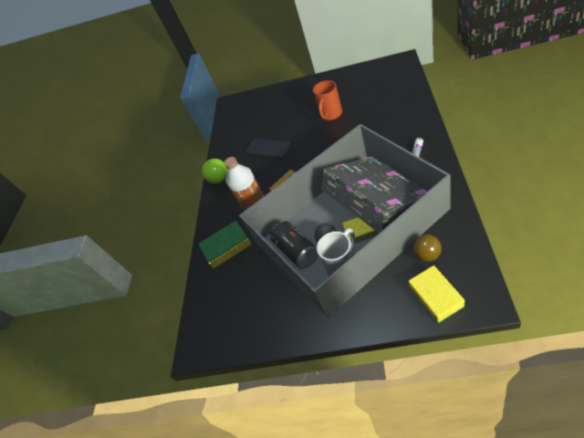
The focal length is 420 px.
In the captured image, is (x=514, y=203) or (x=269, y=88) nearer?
(x=269, y=88)

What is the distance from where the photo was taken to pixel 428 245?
893mm

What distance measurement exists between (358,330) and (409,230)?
250 mm

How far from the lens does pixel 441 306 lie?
0.829 meters

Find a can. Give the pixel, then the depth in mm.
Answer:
(294, 245), 990 mm

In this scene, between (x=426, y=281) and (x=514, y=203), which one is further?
(x=514, y=203)

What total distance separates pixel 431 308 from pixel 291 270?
29.9cm

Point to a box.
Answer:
(371, 191)

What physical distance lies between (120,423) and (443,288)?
0.669 meters

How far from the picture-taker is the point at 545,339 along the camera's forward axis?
295 mm

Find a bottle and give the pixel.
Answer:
[242, 183]

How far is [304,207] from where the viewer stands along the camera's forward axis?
1.142 m

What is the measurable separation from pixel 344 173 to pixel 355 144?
0.507 ft

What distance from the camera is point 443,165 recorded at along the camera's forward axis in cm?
109.3

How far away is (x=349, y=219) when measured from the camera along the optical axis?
107.1 centimetres

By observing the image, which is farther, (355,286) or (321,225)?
(321,225)

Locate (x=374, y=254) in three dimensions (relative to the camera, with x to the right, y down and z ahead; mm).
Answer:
(179, 76, 899)

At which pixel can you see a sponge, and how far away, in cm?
(436, 294), 84.8 cm

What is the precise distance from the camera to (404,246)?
96.5 cm

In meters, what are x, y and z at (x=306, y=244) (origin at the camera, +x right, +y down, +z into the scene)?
(0.034, 0.059, 0.984)

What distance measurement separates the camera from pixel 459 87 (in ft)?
8.563
